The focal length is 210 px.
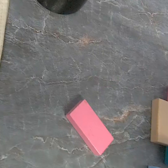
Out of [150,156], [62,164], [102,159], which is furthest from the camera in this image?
[150,156]

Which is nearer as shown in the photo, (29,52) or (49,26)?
(29,52)

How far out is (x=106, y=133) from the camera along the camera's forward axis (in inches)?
10.37

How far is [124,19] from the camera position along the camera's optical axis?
343mm

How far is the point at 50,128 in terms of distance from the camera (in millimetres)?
247

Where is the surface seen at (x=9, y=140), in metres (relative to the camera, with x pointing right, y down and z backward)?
(-0.083, 0.058, -0.222)

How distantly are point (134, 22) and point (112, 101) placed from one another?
139 millimetres

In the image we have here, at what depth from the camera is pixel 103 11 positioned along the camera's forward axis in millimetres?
328

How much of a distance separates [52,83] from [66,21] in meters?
0.088

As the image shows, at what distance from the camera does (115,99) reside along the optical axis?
300mm

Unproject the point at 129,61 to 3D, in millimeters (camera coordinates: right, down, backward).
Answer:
(69, -33, -329)

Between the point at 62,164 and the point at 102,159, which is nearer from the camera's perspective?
the point at 62,164

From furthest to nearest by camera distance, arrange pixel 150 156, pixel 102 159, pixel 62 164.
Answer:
pixel 150 156
pixel 102 159
pixel 62 164

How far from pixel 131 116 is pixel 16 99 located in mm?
163

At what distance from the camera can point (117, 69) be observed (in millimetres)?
314

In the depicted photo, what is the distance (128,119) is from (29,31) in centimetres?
17.8

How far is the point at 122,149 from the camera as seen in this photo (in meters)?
0.288

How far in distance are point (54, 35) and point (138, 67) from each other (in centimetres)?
14.1

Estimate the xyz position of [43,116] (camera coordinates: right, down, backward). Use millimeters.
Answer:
(-49, 36, -246)

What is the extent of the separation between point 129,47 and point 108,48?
0.041 metres

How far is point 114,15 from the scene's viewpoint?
336 millimetres

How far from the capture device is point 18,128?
0.230 meters

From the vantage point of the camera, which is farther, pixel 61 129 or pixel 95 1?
pixel 95 1
